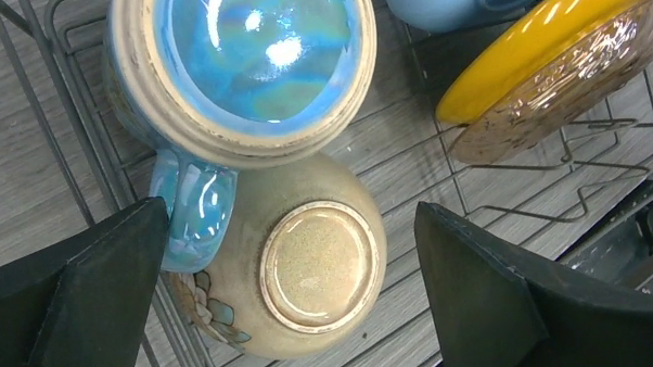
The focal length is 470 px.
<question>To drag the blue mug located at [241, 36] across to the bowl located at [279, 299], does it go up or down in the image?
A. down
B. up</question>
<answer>A.</answer>
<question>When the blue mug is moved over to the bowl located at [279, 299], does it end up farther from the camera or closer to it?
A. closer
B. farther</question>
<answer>B.</answer>
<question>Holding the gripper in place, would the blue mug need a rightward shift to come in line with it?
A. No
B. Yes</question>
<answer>B.</answer>
